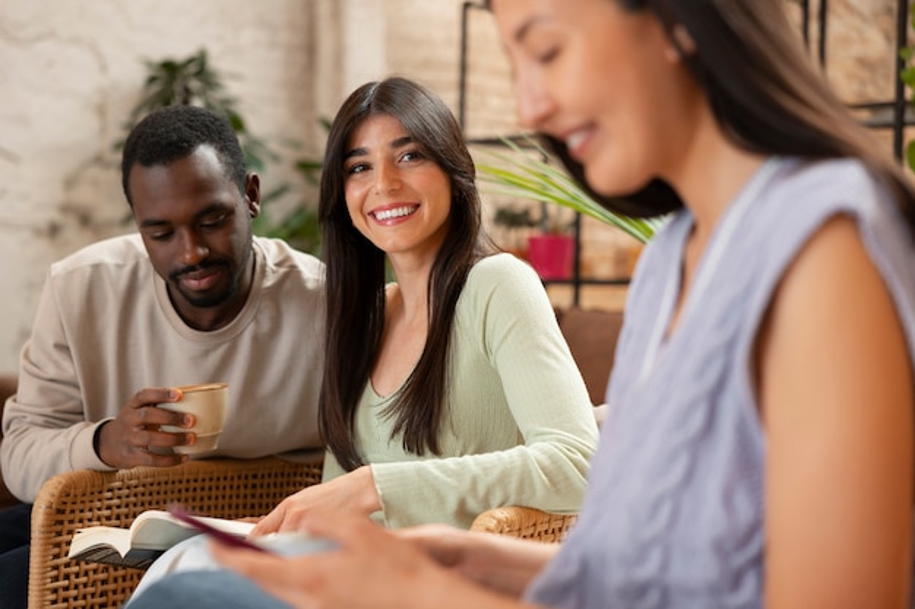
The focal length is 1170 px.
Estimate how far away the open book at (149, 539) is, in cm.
158.0
